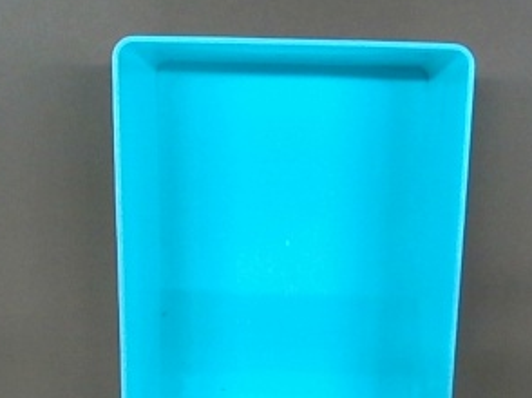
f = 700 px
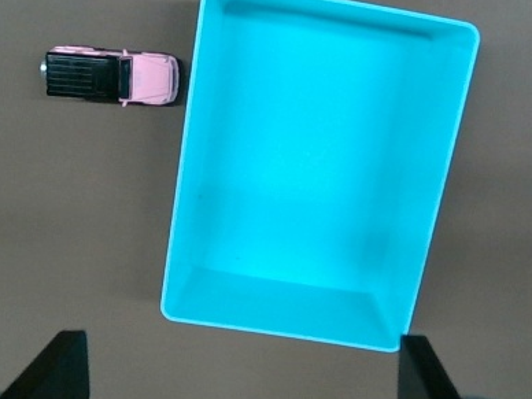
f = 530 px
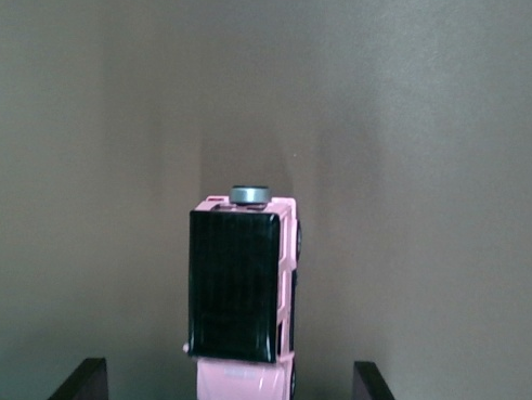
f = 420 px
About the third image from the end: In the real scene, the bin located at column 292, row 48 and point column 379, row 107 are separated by 104 millimeters, point to point.
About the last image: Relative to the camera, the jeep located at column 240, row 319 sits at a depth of 186 millimeters.
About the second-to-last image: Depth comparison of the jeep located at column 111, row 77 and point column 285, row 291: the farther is point column 285, row 291.
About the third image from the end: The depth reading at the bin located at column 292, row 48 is 489 millimeters.
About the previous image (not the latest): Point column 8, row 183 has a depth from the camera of 587 millimeters.
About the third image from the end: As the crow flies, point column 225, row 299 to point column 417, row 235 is 167 millimeters.
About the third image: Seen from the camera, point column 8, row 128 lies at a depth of 262 millimeters.
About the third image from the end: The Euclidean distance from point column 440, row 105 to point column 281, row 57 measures 123 millimeters.
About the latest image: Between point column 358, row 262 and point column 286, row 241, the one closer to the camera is point column 286, row 241.
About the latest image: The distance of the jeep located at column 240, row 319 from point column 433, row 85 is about 155 millimeters.
